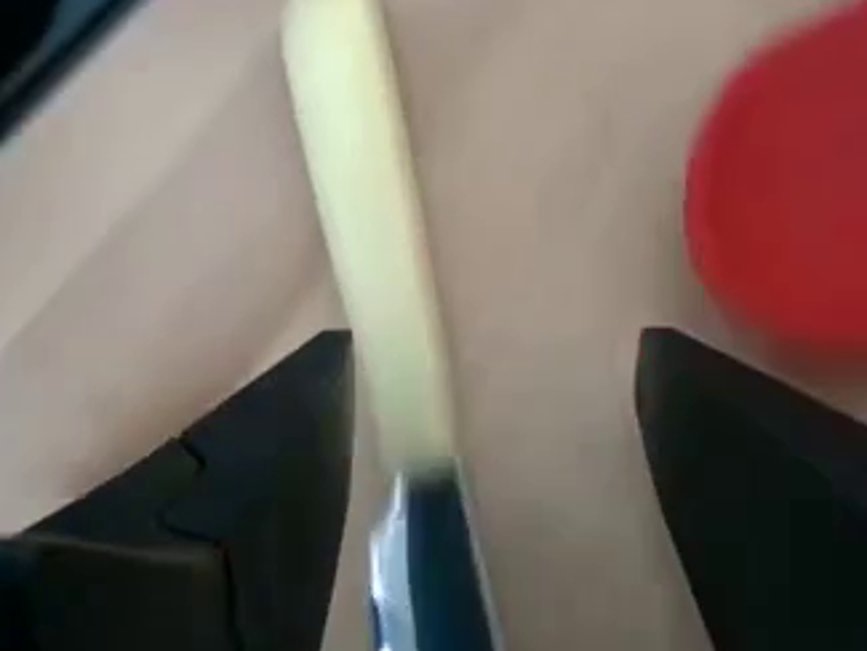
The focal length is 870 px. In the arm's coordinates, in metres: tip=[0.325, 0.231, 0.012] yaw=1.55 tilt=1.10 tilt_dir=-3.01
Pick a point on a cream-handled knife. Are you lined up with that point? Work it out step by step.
Cream-handled knife: at (382, 308)
Where the gripper would land if lowered vertically: (528, 447)
Offset right in the picture ≈ -0.019 m
Offset up in the picture ≈ 0.023 m
Picture right, in the arm's axes = (cos(yaw), sin(yaw)) = (cos(1.55), sin(1.55)) = (0.021, 1.000)
Picture up, in the arm's axes = (-sin(yaw), cos(yaw)) = (-1.000, 0.021)
Move = offset right × picture right + offset up × picture up = -0.019 × (0.021, 1.000) + 0.023 × (-1.000, 0.021) = (-0.023, -0.019) m
New position = tip + move = (0.325, 0.231) + (-0.023, -0.019) = (0.302, 0.212) m
Length of the move = √((-0.023)² + (-0.019)²) = 0.030 m
Lined up (within 0.02 m)? 0.030 ≥ 0.02, so no
